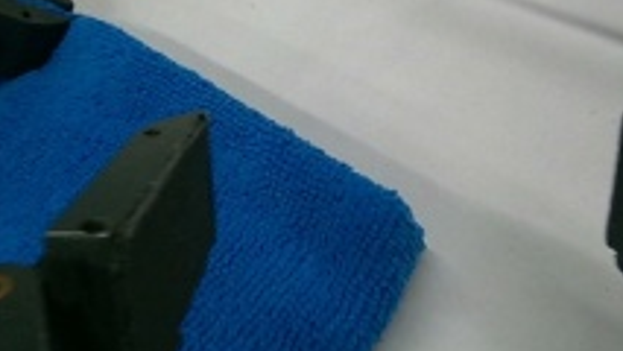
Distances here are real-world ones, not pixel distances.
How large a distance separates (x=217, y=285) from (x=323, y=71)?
2.90 inches

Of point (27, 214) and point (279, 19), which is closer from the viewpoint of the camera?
point (27, 214)

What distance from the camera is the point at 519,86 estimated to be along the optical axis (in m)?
0.153

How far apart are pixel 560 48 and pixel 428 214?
2.21 inches

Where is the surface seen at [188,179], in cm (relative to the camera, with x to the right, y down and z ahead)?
(-1.6, 0.0, 8.7)

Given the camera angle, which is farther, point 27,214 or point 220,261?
point 27,214

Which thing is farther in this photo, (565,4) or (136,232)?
(565,4)

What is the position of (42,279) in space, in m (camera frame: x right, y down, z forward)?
(-0.027, 0.010, 0.068)

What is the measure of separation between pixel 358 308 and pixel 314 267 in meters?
0.013

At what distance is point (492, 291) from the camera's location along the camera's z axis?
131mm

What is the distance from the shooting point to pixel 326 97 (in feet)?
0.550

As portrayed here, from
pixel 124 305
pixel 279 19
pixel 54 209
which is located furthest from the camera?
pixel 279 19

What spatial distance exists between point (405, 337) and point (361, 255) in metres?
0.020

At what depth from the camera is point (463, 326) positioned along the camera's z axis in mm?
130

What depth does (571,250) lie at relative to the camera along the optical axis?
131 mm

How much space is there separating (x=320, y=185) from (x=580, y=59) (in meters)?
0.073

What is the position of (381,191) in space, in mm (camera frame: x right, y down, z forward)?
(15, 3, 134)

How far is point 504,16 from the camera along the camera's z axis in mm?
165

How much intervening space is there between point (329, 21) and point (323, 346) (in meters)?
0.097

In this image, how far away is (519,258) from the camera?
133mm

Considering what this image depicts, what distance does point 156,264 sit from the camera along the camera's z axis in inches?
2.98

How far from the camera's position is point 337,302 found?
0.403 feet

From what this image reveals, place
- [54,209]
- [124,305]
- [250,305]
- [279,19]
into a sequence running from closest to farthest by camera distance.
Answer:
1. [124,305]
2. [250,305]
3. [54,209]
4. [279,19]
